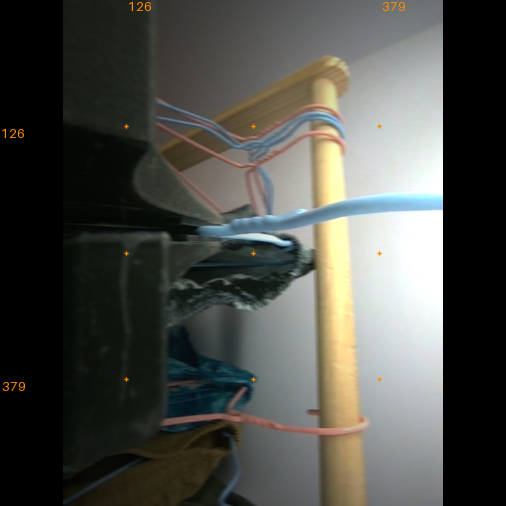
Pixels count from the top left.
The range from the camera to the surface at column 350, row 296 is 257 millimetres.
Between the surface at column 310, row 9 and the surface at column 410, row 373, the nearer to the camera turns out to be the surface at column 410, row 373.
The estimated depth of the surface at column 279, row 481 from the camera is 423 millimetres.
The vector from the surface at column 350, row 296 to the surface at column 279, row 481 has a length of 303 millimetres.
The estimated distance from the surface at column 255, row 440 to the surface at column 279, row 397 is 62 millimetres.
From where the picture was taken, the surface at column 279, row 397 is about 468 millimetres away.
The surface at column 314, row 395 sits 445 millimetres from the camera.
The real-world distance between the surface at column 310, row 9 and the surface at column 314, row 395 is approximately 590 millimetres.
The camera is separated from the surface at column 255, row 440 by 457 millimetres.
